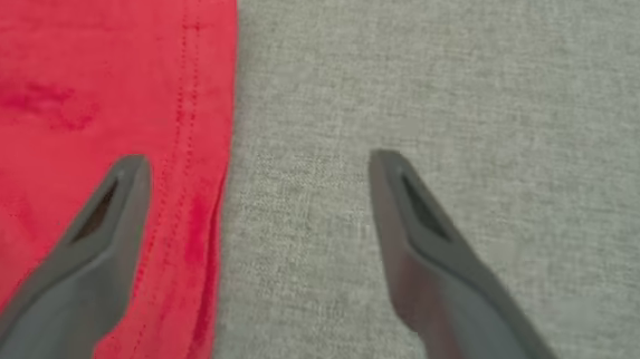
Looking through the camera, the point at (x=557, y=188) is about 16 cm away.
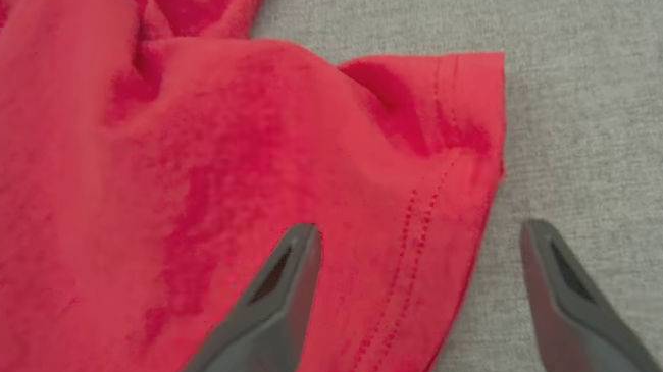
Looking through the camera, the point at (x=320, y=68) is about 16 cm away.
